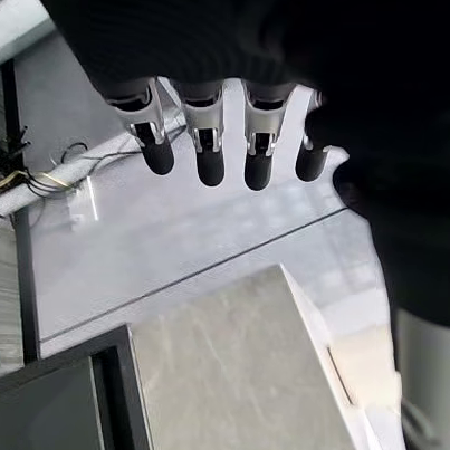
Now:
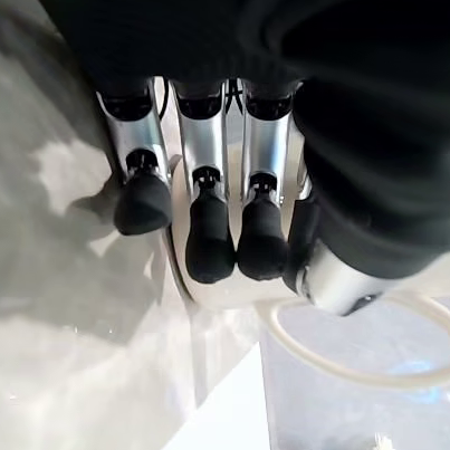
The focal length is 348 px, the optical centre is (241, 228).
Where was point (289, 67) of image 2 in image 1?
on the gripper
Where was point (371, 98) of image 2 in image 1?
on the gripper
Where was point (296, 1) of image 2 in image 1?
on the gripper
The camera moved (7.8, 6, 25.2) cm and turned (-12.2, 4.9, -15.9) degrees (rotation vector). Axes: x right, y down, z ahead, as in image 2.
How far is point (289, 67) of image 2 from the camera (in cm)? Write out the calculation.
In image 1: it moves with the camera, so can't triangulate
Depth ≈ 6.3 cm
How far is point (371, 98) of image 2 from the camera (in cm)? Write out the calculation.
In image 1: it moves with the camera, so can't triangulate
Depth ≈ 5.5 cm
